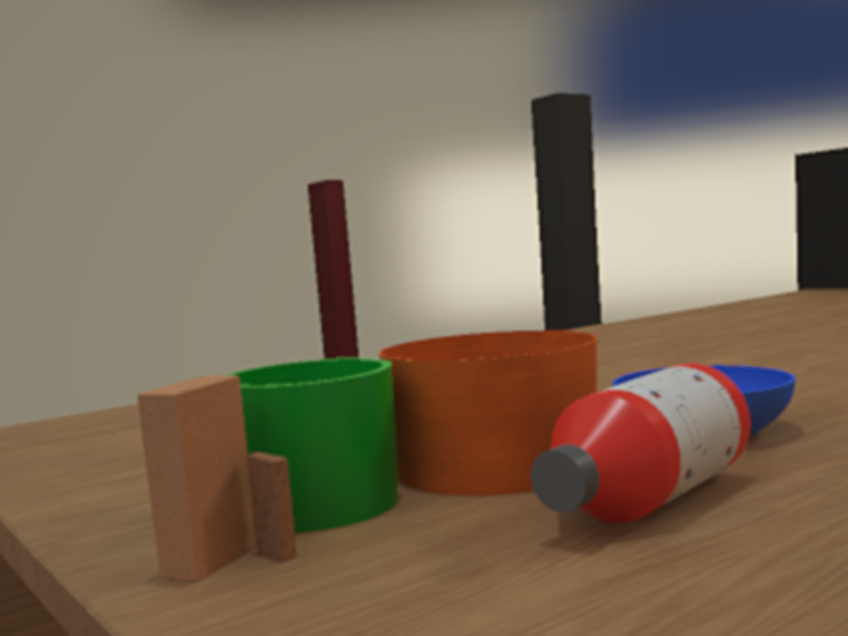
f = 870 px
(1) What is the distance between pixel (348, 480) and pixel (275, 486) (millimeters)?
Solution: 59 mm
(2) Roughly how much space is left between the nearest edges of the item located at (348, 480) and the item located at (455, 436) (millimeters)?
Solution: 5 mm
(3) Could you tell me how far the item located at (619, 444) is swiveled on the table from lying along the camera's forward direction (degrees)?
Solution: 42 degrees
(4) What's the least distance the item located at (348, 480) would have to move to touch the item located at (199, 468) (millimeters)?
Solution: 18 mm
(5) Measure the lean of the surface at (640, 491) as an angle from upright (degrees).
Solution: 21 degrees
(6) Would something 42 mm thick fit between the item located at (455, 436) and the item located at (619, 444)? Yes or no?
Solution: No
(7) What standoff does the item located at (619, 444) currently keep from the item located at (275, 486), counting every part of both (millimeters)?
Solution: 117 mm
